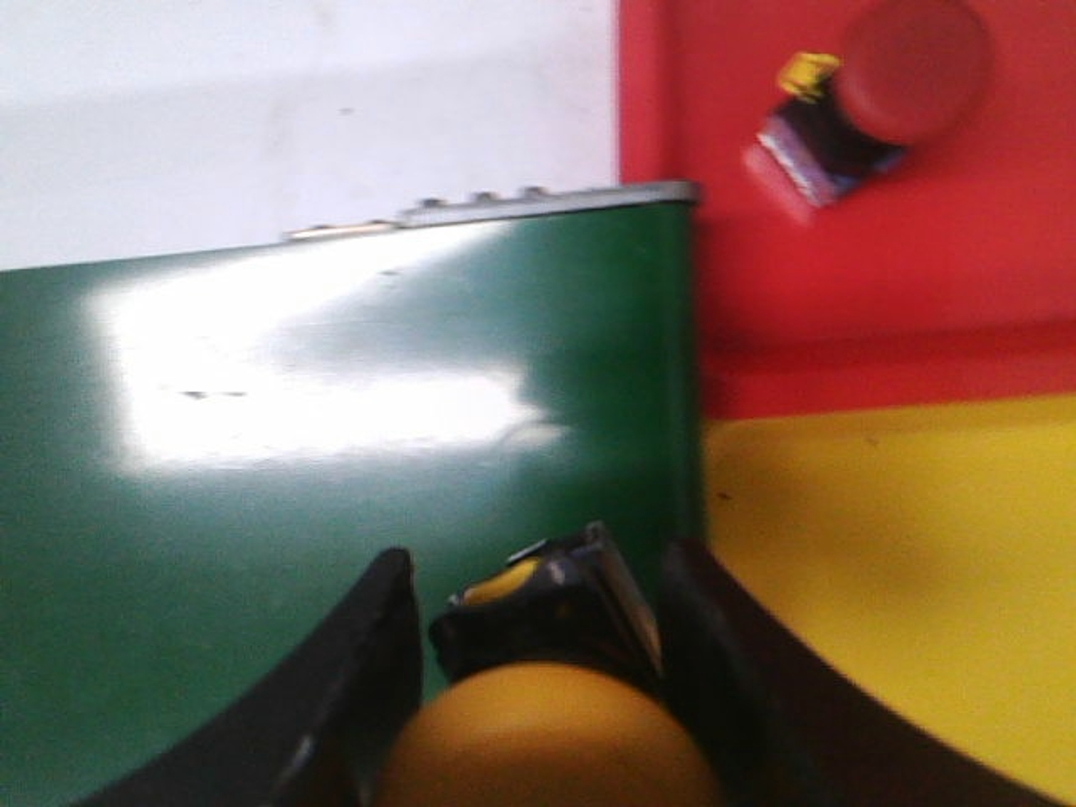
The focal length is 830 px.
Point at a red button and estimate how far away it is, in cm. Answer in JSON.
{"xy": [917, 58], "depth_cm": 20.7}
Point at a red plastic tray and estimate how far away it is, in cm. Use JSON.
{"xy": [925, 290], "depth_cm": 28.1}
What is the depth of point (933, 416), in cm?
28.0
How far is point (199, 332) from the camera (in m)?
0.23
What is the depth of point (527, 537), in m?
0.22
